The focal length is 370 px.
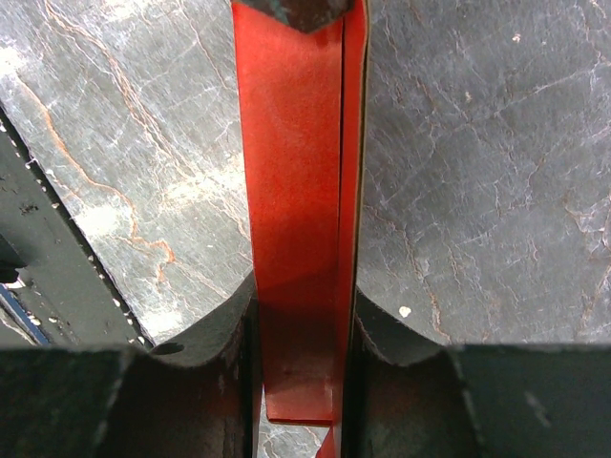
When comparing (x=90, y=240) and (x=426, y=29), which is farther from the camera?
(x=90, y=240)

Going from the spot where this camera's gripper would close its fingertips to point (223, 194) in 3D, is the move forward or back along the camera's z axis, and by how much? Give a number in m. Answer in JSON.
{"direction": "forward", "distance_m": 0.030}

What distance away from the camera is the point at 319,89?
7.7cm

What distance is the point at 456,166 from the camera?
167 mm

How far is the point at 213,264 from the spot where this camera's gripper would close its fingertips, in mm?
66

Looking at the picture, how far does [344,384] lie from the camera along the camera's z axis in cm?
9.3

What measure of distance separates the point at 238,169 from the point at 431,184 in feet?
0.293

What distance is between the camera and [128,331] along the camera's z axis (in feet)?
0.725

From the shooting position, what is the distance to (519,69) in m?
0.148

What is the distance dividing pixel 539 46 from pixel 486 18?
0.024 m

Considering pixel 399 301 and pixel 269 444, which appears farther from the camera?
pixel 269 444

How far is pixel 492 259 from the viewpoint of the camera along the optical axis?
0.611 feet

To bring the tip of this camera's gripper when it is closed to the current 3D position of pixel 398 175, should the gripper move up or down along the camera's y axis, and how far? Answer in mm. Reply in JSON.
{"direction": "up", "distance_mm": 43}

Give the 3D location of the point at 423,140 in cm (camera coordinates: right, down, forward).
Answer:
(5.2, -3.9, 16.3)

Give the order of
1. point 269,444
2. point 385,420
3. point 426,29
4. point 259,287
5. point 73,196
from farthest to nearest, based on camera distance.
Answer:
point 269,444
point 73,196
point 426,29
point 259,287
point 385,420

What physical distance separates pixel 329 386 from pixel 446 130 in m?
0.115

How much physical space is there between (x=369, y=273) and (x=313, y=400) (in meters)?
0.085

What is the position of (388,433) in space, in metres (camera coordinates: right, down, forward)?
(0.014, 0.033, 0.061)

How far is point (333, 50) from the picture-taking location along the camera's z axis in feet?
0.236

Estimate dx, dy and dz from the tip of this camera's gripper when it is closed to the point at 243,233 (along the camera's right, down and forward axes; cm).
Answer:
(-2.8, -1.6, 3.9)

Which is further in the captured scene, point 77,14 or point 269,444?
point 269,444

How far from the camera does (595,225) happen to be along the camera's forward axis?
0.175 meters

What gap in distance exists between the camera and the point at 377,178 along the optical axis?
0.172m

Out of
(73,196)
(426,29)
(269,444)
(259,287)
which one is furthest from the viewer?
(269,444)

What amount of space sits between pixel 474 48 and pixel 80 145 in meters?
0.177

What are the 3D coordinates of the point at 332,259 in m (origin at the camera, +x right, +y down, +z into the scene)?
(0.008, 0.008, 0.097)

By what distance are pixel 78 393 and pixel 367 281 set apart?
174 millimetres
